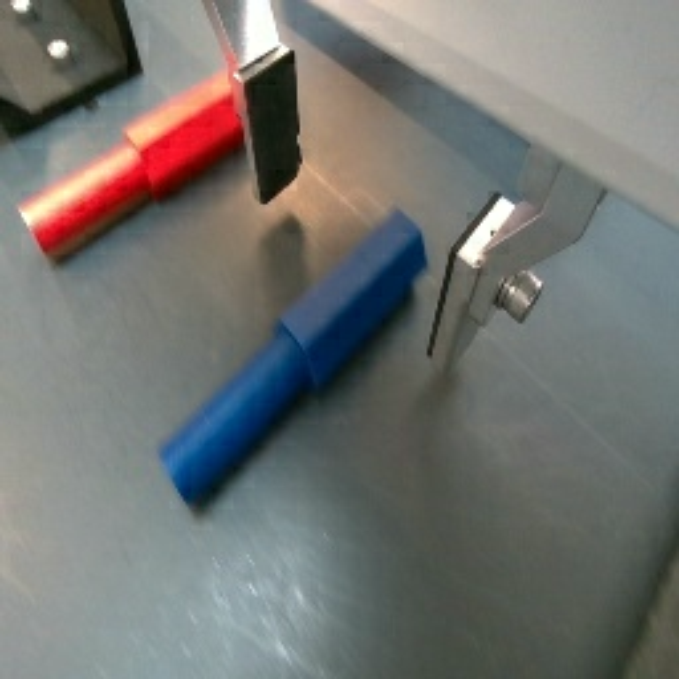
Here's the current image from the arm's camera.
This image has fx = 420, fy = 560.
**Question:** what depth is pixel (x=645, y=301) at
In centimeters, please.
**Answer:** 15.7cm, roughly.

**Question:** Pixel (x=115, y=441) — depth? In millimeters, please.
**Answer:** Looks like 130mm.

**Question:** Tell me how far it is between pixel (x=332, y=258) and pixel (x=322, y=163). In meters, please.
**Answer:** Approximately 0.045m.

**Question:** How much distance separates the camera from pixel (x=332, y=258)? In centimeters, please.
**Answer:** I'd say 16.5cm.

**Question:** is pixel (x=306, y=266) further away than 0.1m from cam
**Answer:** Yes

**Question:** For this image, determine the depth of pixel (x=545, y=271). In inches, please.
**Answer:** It's about 6.4in away.

